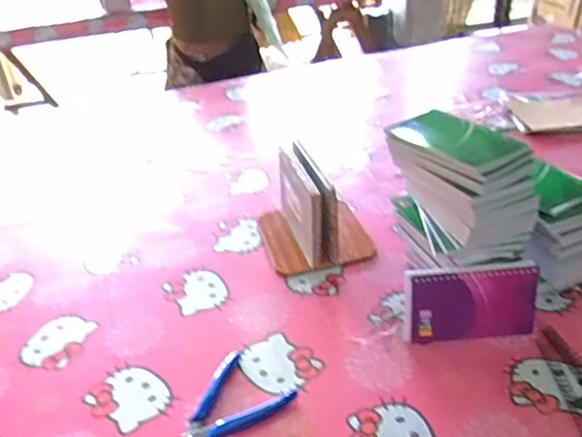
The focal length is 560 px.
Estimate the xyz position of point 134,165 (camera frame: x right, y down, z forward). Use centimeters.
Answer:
(-28.6, -9.5, 101.0)

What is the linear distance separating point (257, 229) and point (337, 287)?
166mm

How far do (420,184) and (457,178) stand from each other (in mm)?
51

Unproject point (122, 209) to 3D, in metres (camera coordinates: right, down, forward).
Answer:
(-0.266, -0.014, 0.867)

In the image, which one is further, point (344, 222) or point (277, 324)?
point (344, 222)

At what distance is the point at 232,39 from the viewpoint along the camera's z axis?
1.81 m

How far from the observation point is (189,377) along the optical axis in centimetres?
57.2

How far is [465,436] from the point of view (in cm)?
50.1

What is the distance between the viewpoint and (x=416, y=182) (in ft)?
2.01

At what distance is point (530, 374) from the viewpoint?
1.820 ft

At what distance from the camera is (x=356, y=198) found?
0.89 meters

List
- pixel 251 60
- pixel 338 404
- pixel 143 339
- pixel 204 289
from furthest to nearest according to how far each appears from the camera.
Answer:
pixel 251 60, pixel 204 289, pixel 143 339, pixel 338 404

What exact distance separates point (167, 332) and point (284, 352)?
14.1 cm

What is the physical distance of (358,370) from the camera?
57.1 cm

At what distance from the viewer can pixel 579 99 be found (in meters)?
1.09

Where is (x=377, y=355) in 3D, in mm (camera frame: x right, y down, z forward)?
(91, 144, 583)

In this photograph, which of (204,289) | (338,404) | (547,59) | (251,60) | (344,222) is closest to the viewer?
(338,404)

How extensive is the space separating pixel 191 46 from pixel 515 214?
1.45 m

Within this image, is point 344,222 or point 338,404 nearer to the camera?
point 338,404

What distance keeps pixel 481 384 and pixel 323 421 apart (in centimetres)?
15.9

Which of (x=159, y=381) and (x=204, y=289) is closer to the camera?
(x=159, y=381)

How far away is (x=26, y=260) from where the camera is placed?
0.76 metres

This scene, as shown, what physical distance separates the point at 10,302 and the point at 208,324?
26.5cm
